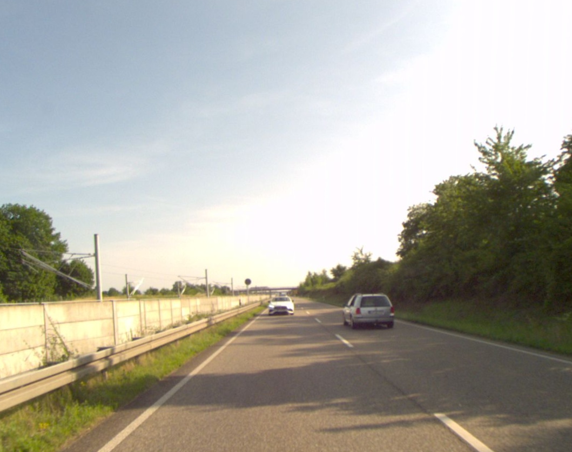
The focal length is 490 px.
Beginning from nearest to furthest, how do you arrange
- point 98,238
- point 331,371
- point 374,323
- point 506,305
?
point 331,371 → point 374,323 → point 506,305 → point 98,238

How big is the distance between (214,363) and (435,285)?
79.5 feet

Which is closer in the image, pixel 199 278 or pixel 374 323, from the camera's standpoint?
pixel 374 323

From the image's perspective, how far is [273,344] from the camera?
1564 centimetres

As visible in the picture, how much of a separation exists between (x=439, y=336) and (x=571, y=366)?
6.78m

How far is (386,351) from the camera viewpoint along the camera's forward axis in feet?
42.1

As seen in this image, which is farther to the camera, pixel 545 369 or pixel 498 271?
pixel 498 271

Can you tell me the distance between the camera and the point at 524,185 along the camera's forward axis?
78.2 feet

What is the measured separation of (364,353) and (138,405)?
6.80 m

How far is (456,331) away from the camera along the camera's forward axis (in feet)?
55.8

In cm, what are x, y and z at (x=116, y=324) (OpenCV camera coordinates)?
(-997, 586, 2836)

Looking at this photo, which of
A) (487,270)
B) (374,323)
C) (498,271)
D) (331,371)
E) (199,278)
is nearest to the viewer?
(331,371)

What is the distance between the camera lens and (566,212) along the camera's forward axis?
2003 cm

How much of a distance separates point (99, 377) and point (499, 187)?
21.1m

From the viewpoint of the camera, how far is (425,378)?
8.82 metres

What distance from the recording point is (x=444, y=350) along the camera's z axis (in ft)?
42.0

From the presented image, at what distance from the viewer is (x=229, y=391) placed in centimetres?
827

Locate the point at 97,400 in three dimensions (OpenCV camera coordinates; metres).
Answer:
(-2.80, 2.60, 7.00)

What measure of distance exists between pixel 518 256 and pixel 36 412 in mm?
21284

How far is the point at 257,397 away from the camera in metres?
7.62

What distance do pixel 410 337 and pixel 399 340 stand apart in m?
1.37

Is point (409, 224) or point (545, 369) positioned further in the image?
point (409, 224)

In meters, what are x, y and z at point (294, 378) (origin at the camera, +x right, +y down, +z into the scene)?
(0.16, 3.00, 9.32)
